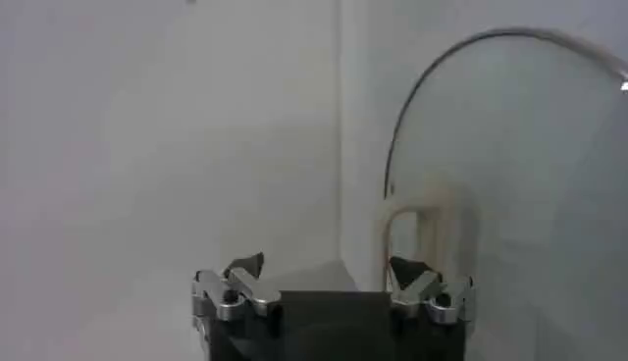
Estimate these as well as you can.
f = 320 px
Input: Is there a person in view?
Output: No, nobody is visible.
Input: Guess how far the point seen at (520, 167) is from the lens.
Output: 19 cm.
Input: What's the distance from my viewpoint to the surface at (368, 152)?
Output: 45 cm.
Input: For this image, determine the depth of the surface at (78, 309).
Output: 58 cm.
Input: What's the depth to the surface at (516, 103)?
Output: 18 cm.
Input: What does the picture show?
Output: A black and silver gripper faces pale walls and a round, glass-like panel with a metallic rim and a beige handle.
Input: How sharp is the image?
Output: Somewhat blurry and soft.
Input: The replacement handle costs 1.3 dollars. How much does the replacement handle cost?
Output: The replacement handle costs 1.3 dollars.
